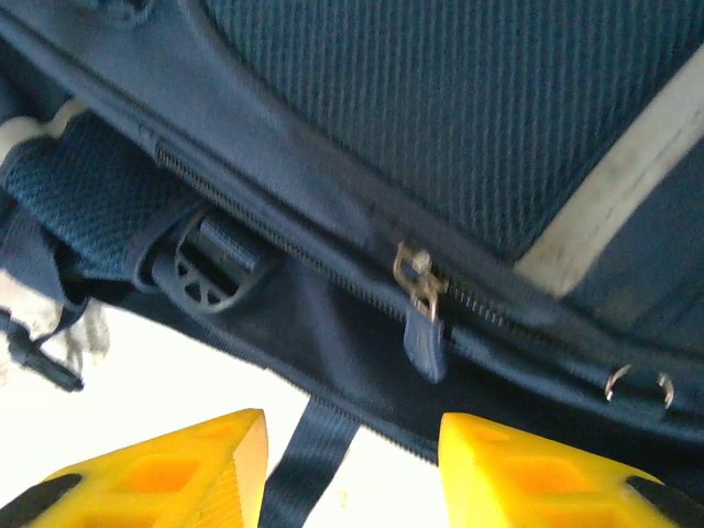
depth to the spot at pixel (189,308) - 147 mm
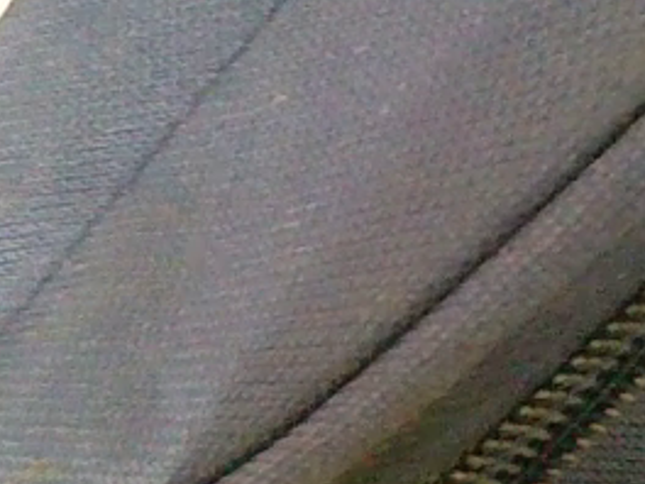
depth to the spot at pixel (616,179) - 72 mm
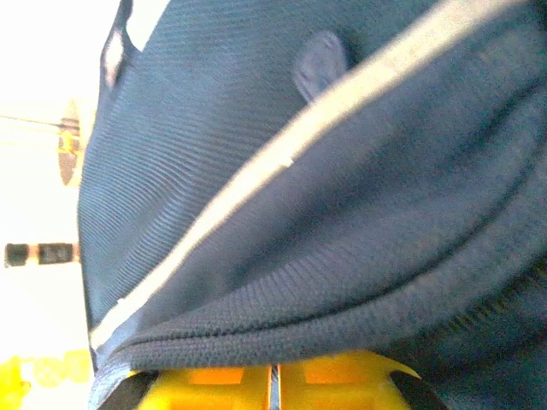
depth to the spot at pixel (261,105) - 104 mm
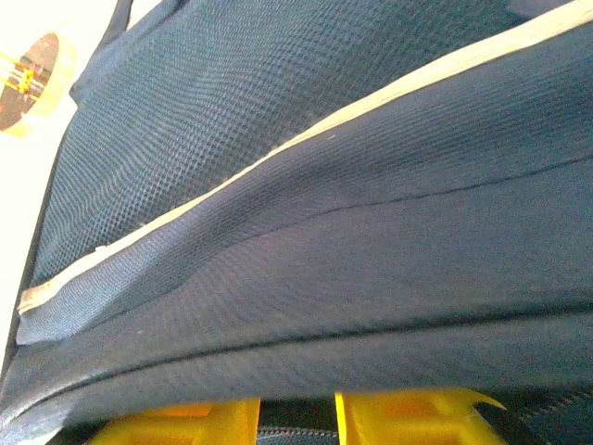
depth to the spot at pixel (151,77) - 146 mm
